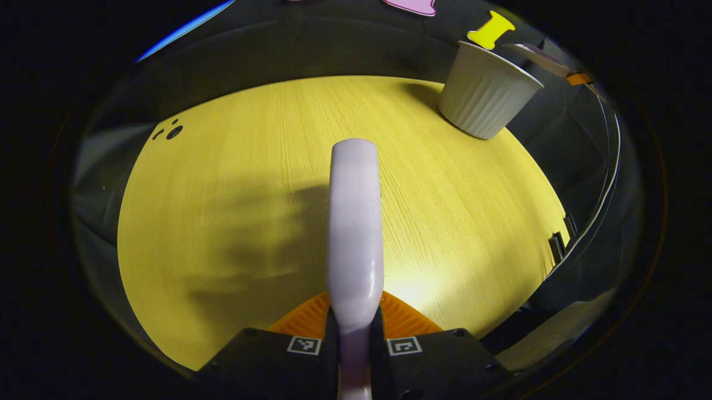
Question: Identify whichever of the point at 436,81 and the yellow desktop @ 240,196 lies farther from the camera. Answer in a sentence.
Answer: The point at 436,81 is further.

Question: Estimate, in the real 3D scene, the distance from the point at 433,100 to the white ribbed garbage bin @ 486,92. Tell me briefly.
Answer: 148 mm

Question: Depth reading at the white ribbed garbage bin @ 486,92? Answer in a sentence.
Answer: I'd estimate 206 mm.

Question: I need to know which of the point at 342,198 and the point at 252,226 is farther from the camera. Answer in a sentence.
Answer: It would be the point at 252,226.

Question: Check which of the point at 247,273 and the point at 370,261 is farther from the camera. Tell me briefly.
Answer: The point at 247,273, I'd say.

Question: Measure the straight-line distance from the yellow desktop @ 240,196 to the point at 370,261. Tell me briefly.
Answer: Approximately 172 mm.

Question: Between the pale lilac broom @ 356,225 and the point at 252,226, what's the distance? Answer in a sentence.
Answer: I get 130 mm.

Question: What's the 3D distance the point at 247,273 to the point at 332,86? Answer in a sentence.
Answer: It comes to 378 mm.

